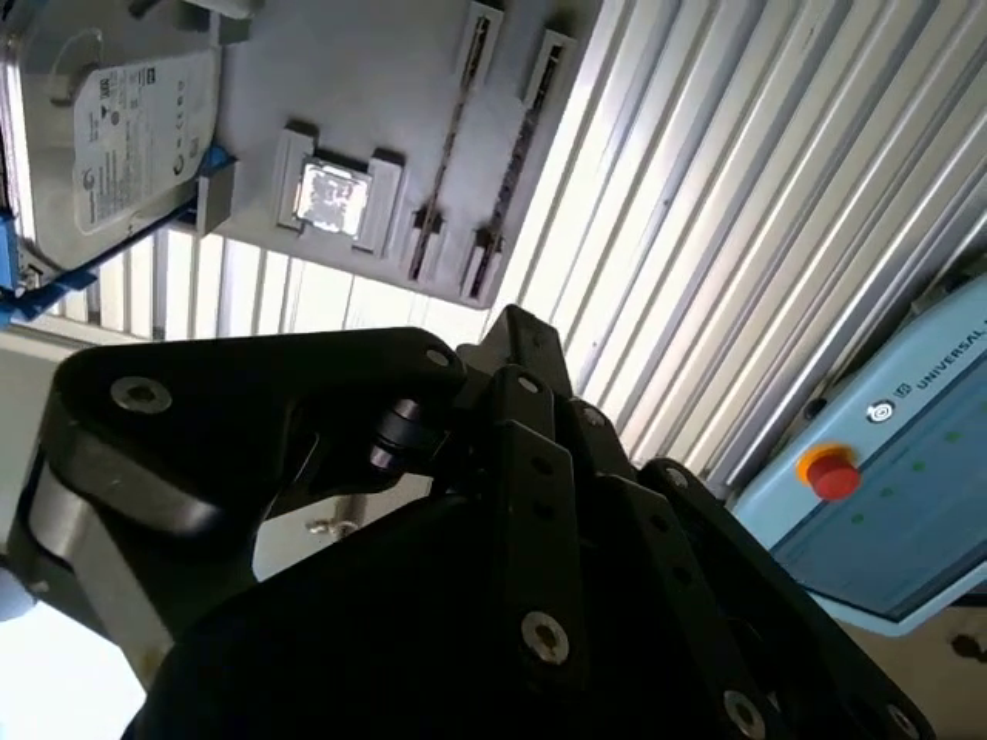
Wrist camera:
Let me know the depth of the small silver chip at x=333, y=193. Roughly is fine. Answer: 33 centimeters
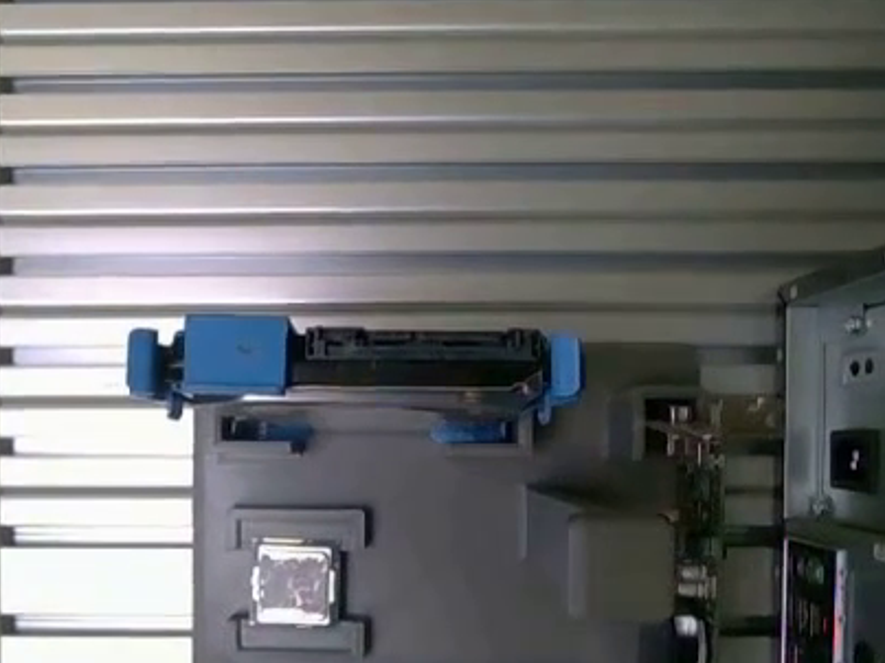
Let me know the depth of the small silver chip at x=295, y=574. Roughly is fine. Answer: 36 centimeters
